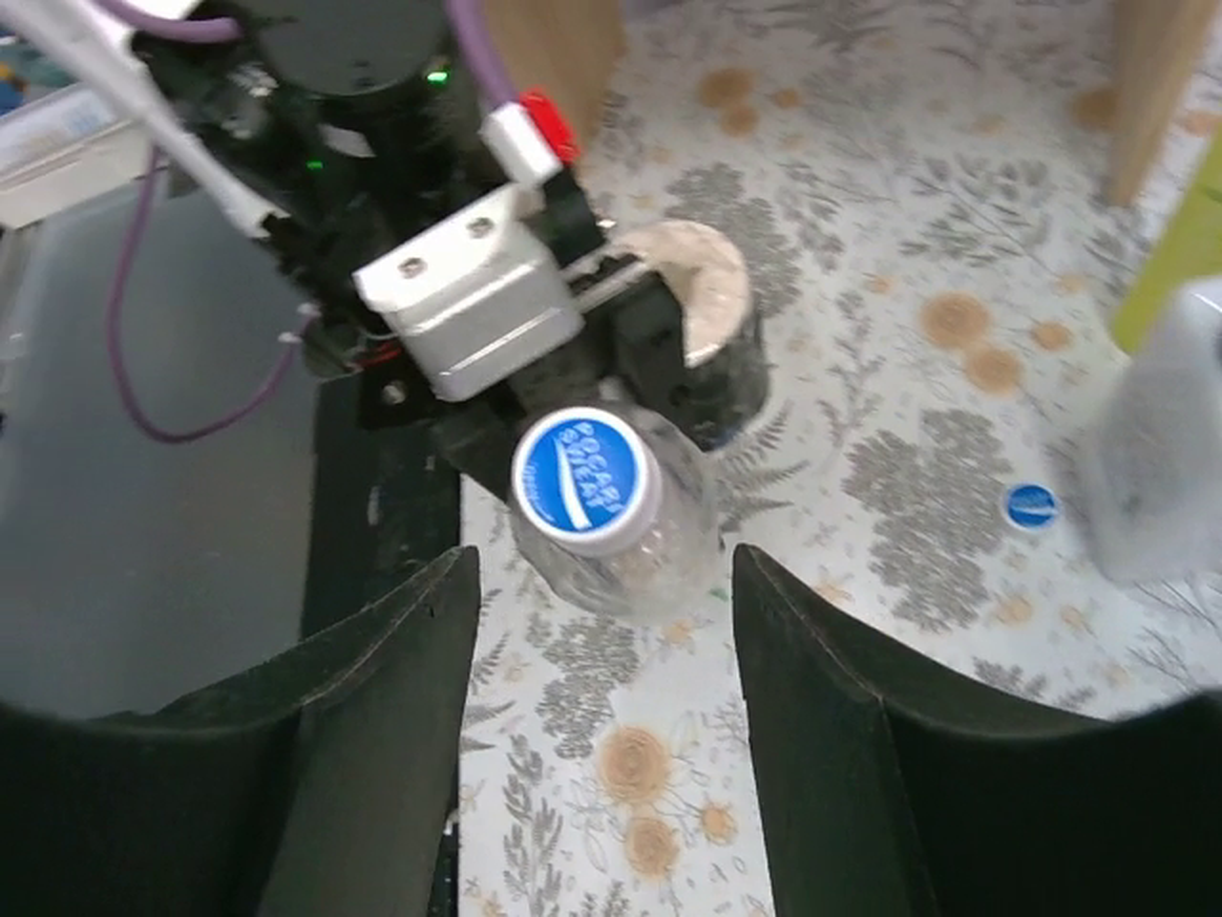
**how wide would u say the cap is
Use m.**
Around 0.03 meters across.

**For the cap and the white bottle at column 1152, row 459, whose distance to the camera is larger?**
The white bottle is further away.

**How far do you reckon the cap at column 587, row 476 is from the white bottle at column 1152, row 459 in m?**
Around 0.27 meters, point to point.

